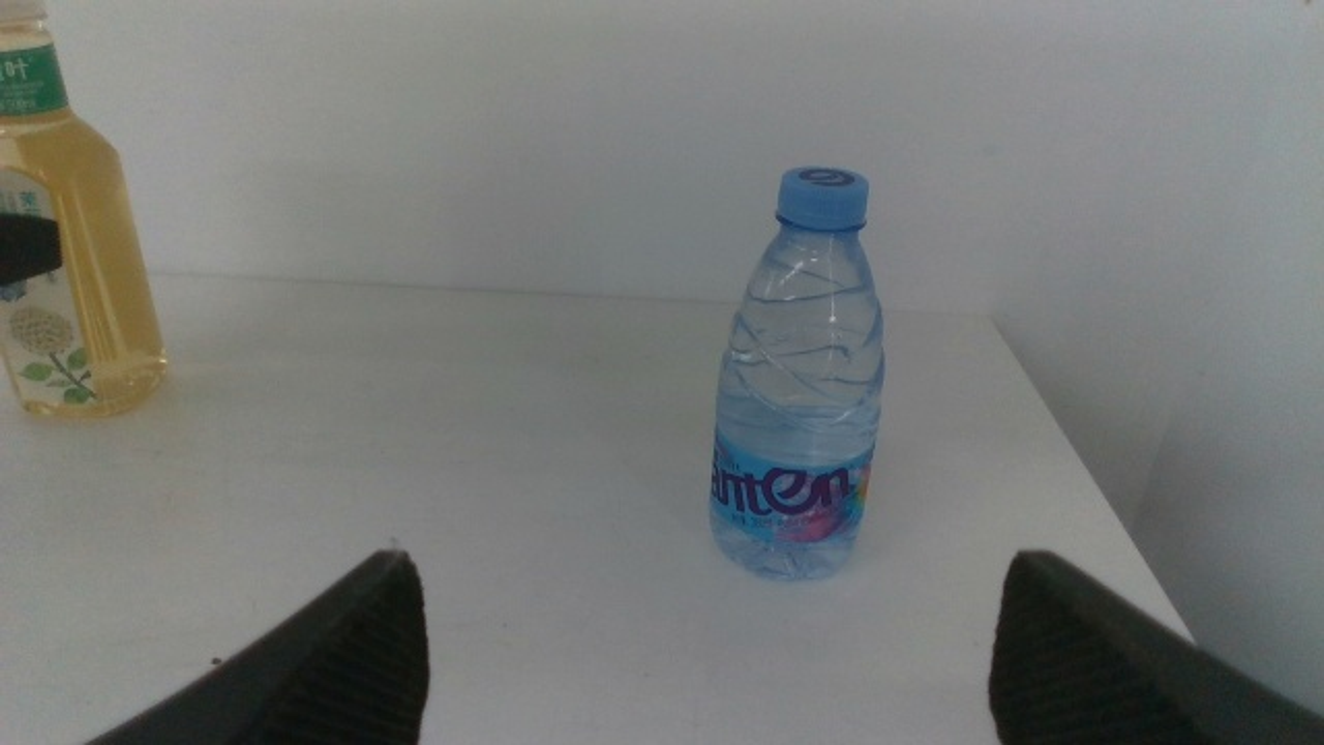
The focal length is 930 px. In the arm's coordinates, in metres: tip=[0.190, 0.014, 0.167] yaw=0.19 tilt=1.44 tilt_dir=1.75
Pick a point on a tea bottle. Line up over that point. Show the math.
Tea bottle: pixel (75, 270)
Going straight down, the gripper lands: below the picture
Error right in the picture ~ -0.280 m
Error up in the picture ~ 0.328 m
Picture right, in the arm's axes = (cos(yaw), sin(yaw)) = (cos(0.19), sin(0.19)) = (0.982, 0.189)
Picture up, in the arm's axes = (-sin(yaw), cos(yaw)) = (-0.189, 0.982)
Move = error right * picture right + error up * picture up = -0.280 * (0.982, 0.189) + 0.328 * (-0.189, 0.982) = (-0.337, 0.269) m
Goal = tip + move = (0.190, 0.014) + (-0.337, 0.269) = (-0.147, 0.283) m
Distance to move = sqrt((-0.337)**2 + 0.269**2) = 0.431 m
Lined up to begin with (within 0.02 m)? 0.431 >= 0.02, so no
